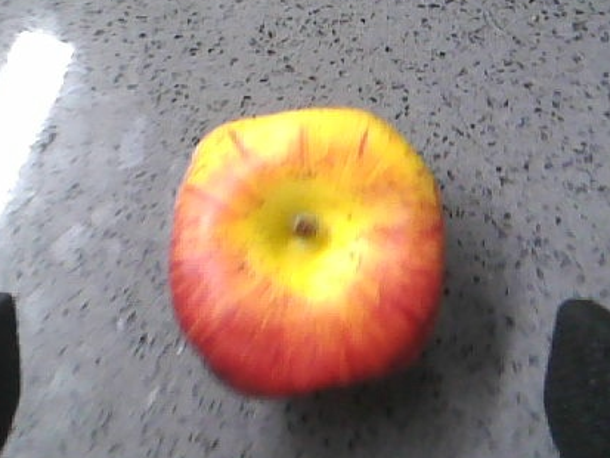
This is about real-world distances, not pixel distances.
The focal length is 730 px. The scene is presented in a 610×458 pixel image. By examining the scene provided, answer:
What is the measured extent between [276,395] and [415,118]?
4.31 inches

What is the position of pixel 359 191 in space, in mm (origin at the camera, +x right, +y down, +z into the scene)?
(12, -8, 162)

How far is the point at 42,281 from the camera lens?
0.720 ft

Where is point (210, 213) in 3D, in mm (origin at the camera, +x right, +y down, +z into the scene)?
(-21, -3, 162)

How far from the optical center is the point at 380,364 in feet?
0.524

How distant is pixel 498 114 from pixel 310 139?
0.312 ft

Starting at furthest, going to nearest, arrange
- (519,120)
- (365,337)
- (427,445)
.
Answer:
1. (519,120)
2. (427,445)
3. (365,337)

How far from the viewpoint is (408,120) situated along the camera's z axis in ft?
0.764

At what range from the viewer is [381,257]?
0.160 meters

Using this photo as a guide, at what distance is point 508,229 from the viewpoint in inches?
8.97

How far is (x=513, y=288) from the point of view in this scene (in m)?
0.224

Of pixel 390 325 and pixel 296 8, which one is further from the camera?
pixel 296 8

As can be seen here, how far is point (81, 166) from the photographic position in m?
0.227

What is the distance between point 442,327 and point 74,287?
110mm

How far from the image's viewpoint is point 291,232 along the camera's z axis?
0.163 metres

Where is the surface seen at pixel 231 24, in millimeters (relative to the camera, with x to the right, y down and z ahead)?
(-25, -68, 238)

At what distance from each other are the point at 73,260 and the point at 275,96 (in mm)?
81

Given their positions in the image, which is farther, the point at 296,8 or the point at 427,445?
the point at 296,8

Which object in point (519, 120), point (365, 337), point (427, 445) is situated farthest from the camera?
point (519, 120)

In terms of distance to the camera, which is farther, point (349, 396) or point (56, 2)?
point (56, 2)

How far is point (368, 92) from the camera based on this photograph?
23.4 centimetres

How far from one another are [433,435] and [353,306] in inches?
2.98

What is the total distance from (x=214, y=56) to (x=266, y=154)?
0.278 ft
